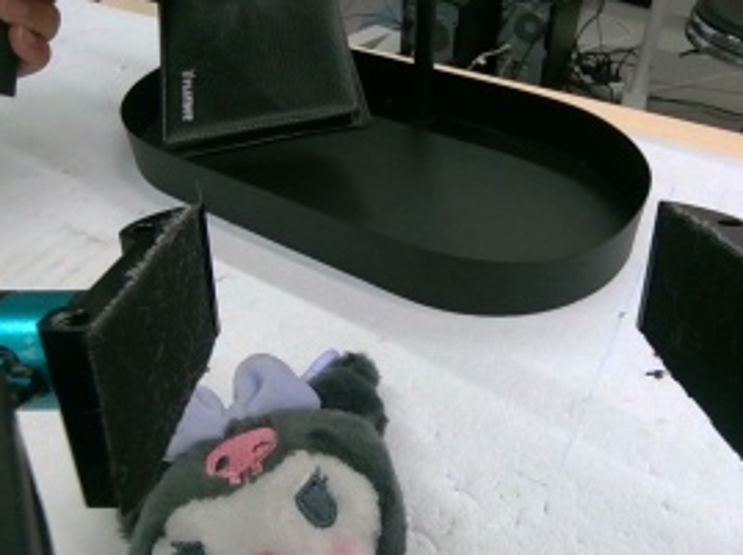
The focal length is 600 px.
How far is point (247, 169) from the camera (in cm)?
33.7
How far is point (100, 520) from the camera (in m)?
0.186
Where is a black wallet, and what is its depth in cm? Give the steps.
Position in the image: (261, 84)
Opposite edges: (162, 71), (345, 38)
Size in the image = √((345 - 162)² + (71 - 38)²) = 186 px
Actual size ≈ 9.4 cm
Depth = focal length · actual size / size in the image = 600 · 9.4 / 186 = 30.3 cm
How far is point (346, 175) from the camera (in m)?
0.333
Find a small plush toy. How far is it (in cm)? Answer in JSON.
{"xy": [269, 526], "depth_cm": 13.0}
